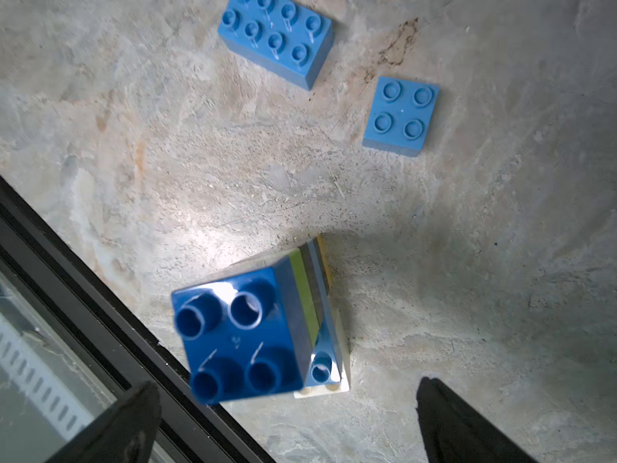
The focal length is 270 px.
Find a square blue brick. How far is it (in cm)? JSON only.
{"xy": [403, 101], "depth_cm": 14.7}
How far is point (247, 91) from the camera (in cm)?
18.0
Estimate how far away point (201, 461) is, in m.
0.22
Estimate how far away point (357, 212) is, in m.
0.17
